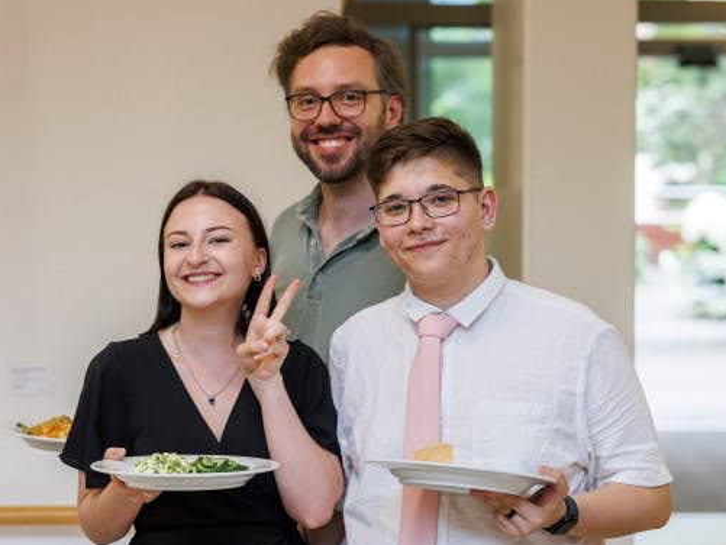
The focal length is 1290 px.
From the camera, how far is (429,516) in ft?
6.18

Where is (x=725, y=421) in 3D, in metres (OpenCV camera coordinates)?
(2.76, 1.13, 9.79)

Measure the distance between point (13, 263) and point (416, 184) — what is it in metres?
1.99

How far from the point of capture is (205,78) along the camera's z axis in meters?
3.58

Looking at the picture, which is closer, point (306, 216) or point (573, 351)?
point (573, 351)

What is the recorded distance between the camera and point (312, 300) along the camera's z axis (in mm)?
2390

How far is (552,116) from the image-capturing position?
352 cm

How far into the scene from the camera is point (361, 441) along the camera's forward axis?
1.99 m

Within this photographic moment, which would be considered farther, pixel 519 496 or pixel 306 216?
pixel 306 216

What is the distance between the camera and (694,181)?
34.5ft

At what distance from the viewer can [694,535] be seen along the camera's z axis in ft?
21.1

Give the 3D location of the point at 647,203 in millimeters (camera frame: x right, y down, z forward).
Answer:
(2342, -567, 10656)

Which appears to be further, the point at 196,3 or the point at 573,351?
the point at 196,3

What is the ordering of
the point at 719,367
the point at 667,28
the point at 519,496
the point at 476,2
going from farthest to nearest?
the point at 719,367 > the point at 667,28 > the point at 476,2 > the point at 519,496

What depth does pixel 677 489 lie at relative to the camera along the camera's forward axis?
7496 mm

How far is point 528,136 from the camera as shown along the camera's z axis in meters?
3.52

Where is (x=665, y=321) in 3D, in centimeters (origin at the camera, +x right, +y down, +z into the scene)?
(282, 45, 1201)

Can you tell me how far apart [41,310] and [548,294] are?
6.53 feet

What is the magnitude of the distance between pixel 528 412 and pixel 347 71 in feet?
2.58

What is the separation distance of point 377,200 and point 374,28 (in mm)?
4720

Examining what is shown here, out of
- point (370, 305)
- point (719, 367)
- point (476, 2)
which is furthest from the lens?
point (719, 367)

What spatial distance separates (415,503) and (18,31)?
221 centimetres

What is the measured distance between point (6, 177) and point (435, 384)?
2050mm
